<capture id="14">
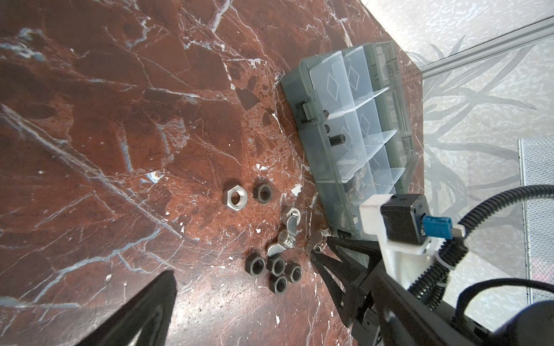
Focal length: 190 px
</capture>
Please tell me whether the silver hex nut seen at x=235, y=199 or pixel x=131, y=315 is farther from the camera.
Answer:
The silver hex nut seen at x=235, y=199
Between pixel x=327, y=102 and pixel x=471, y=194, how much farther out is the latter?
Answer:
29 cm
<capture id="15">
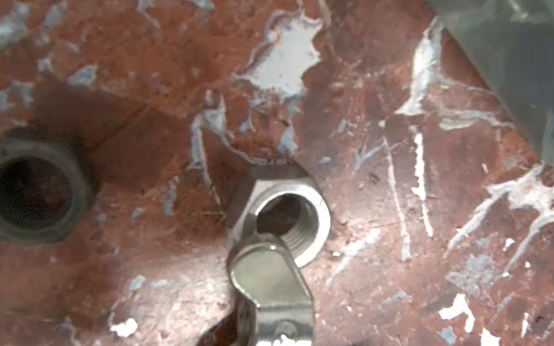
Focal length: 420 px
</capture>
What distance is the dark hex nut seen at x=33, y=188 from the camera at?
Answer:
10 cm
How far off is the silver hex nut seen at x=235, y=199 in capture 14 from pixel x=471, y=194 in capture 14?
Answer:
72 cm
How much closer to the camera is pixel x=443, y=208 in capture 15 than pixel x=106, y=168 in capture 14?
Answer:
2 cm
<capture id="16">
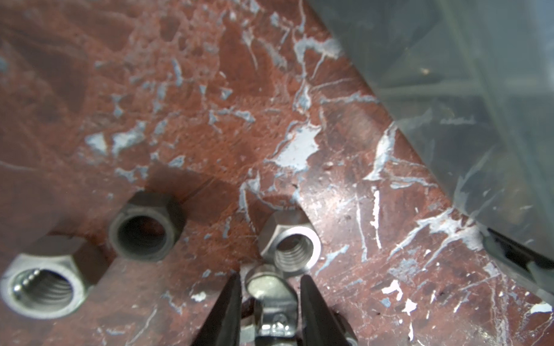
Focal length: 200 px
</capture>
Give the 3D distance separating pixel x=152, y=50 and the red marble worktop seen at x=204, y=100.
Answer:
2 cm
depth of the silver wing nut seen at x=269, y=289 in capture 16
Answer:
8 cm
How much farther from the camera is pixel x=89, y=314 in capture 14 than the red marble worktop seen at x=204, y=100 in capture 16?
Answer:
7 cm
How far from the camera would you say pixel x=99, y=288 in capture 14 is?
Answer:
15 cm
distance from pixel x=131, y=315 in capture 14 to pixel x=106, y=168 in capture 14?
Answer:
13 cm
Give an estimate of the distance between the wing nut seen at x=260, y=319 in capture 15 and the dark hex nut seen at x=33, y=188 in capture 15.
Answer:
6 cm
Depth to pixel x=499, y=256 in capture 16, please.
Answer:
11 cm
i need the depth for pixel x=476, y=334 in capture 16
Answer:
16 cm
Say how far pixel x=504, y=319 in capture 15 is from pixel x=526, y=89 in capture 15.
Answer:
9 cm
